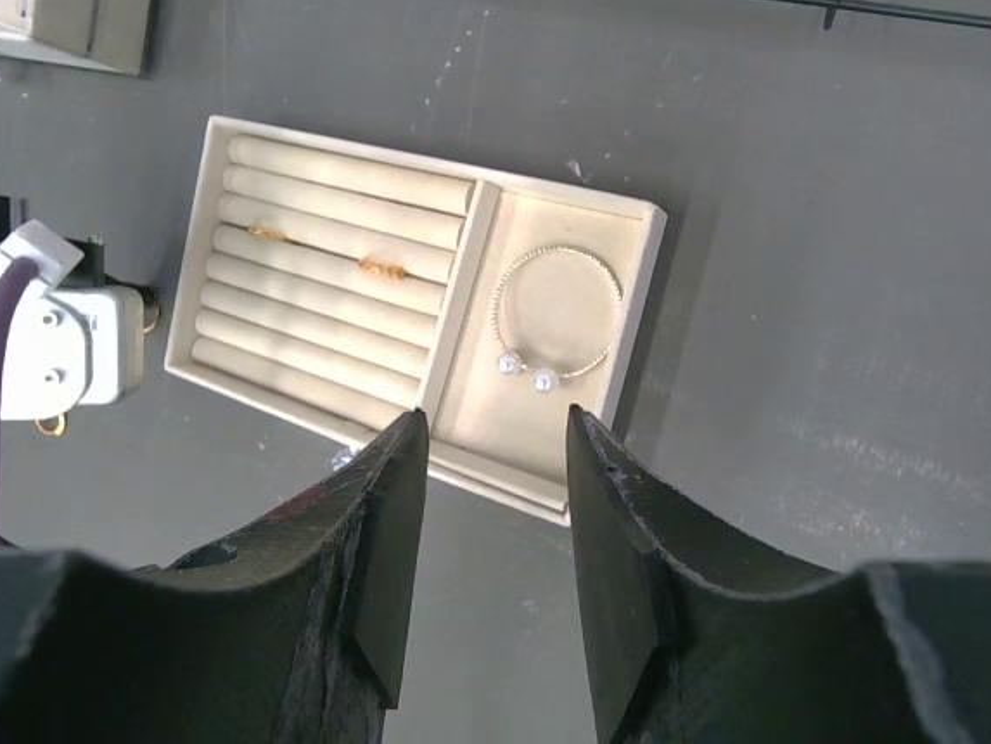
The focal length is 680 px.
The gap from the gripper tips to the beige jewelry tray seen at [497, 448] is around 16.4cm.
